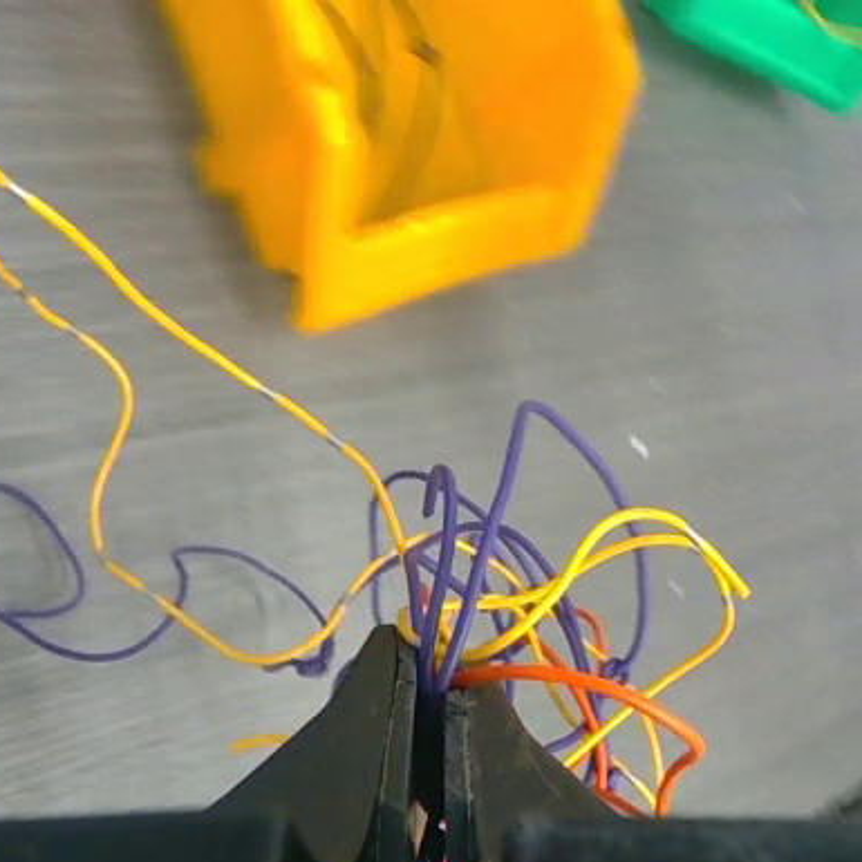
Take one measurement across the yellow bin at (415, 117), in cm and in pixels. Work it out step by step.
Real size ~ 13.6 cm
Opposite edges: (200, 165), (612, 165)
Apparent size = 612 - 200 = 412 px
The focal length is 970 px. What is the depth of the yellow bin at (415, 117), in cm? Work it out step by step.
Depth = focal length * real size / apparent size = 970 * 13.6 / 412 = 32.0 cm
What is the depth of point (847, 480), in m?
0.489
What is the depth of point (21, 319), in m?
0.271
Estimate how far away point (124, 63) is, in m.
0.292
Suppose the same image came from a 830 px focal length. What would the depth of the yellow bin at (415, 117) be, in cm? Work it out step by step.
Depth = focal length * real size / apparent size = 830 * 13.6 / 412 = 27.4 cm
